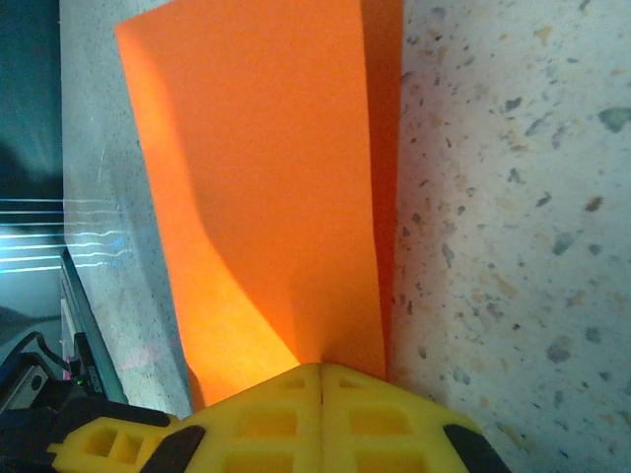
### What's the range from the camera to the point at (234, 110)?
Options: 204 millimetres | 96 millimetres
96 millimetres

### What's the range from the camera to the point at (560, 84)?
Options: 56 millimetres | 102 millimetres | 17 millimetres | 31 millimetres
56 millimetres

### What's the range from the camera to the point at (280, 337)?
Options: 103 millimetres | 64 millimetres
103 millimetres

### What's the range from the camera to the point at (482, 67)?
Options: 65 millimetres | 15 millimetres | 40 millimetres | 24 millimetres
65 millimetres

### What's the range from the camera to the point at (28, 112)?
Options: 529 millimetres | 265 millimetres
529 millimetres

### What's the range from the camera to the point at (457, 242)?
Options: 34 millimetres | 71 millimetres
71 millimetres

